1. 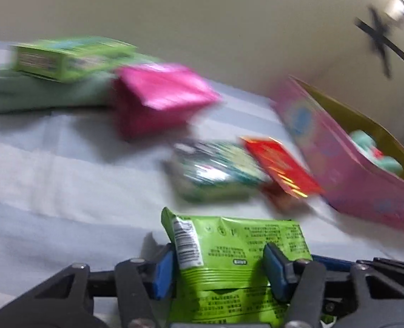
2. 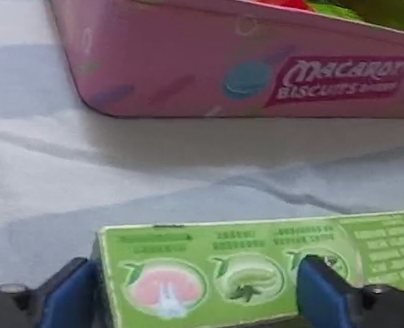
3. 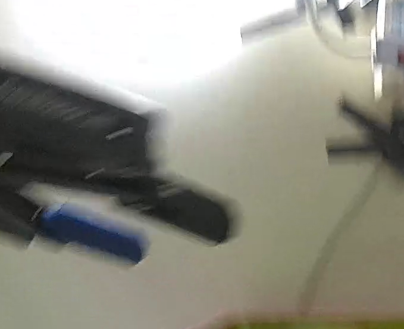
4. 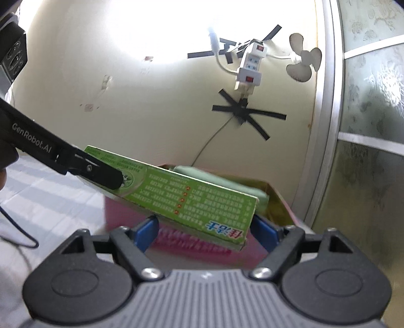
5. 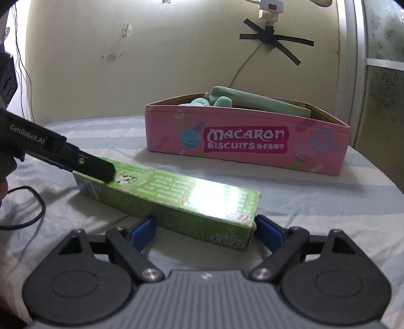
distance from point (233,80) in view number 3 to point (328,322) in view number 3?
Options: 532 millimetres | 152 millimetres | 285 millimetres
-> 285 millimetres
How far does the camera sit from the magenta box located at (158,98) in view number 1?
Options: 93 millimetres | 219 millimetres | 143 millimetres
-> 219 millimetres
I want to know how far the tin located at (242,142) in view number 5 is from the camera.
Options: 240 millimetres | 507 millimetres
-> 240 millimetres
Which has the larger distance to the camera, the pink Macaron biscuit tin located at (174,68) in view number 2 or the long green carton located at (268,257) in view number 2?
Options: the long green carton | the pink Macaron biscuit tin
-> the pink Macaron biscuit tin
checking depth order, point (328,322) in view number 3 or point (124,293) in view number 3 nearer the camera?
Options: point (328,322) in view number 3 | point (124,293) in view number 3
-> point (328,322) in view number 3
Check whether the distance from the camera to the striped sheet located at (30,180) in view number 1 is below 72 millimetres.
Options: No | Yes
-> No
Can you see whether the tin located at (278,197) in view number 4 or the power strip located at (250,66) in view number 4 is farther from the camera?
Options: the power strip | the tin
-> the power strip
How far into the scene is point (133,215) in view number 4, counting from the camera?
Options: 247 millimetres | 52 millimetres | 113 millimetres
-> 247 millimetres
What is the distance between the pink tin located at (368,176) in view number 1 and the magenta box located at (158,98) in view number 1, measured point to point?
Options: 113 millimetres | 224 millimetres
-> 224 millimetres
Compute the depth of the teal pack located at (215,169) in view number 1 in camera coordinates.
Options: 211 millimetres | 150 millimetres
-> 211 millimetres
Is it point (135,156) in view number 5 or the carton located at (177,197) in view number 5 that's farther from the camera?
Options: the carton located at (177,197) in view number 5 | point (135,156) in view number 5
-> point (135,156) in view number 5
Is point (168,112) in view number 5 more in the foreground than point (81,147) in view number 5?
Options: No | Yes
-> Yes
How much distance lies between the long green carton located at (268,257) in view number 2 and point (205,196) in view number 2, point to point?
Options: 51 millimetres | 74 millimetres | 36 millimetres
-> 74 millimetres
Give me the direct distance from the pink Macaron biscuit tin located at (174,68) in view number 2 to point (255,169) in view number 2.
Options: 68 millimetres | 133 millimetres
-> 68 millimetres
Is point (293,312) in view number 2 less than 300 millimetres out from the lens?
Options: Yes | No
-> Yes
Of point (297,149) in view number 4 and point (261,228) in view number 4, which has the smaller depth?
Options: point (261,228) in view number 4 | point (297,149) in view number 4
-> point (261,228) in view number 4
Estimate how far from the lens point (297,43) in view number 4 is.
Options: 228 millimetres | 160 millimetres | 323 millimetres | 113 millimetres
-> 323 millimetres
